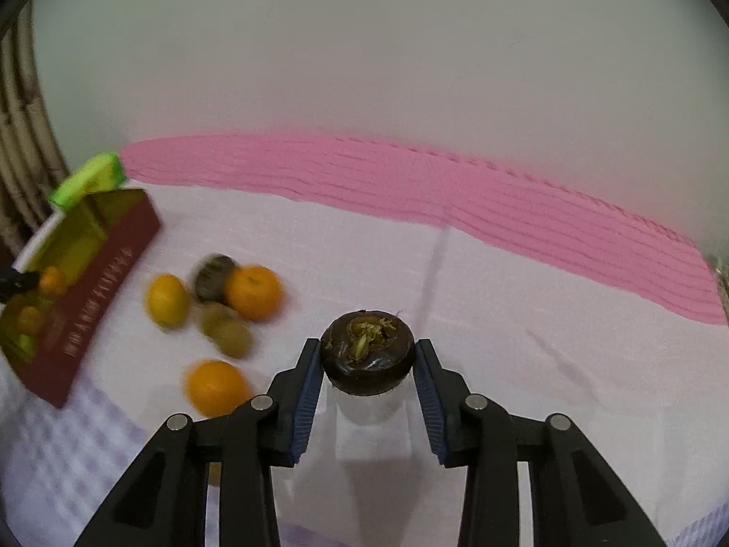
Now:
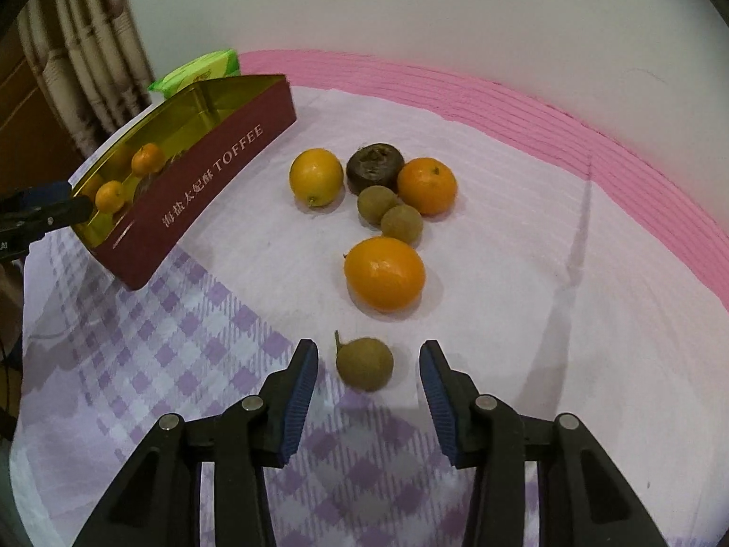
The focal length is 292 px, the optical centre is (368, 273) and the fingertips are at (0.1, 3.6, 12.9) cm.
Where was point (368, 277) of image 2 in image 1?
[200, 396]
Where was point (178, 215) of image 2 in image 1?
[76, 343]
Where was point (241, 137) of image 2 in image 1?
[113, 262]
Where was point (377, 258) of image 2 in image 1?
[205, 380]
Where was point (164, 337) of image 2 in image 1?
[85, 449]
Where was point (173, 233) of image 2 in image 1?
[76, 358]
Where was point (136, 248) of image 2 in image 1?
[55, 371]
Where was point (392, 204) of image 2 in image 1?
[220, 319]
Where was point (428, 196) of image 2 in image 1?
[247, 306]
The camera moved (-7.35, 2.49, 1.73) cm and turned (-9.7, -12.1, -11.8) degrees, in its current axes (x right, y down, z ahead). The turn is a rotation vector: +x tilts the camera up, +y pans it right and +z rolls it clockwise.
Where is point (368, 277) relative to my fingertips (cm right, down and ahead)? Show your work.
Match in image 1: (200, 396)
Lens distortion: too large to triangulate
Estimated depth ≈ 13.5 cm
Right of the camera = (x - centre x) * depth / focal length = (368 - 368) * 13.5 / 292 = 0.0 cm
Down from the camera = (y - centre y) * depth / focal length = (277 - 273) * 13.5 / 292 = 0.2 cm
Offset = (right, down, depth) - fingertips = (0.0, 0.2, 13.5) - (0.1, 3.6, 12.9) = (-0.1, -3.4, 0.6) cm
Between the fingers? no
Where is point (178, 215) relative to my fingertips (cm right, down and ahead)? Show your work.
Match in image 1: (76, 343)
Lens distortion: too large to triangulate
Estimated depth ≈ 18.2 cm
Right of the camera ≈ -14.2 cm
Down from the camera ≈ -4.3 cm
Offset = (right, down, depth) - fingertips = (-14.2, -4.3, 18.2) - (0.1, 3.6, 12.9) = (-14.3, -7.9, 5.3) cm
Between the fingers? no
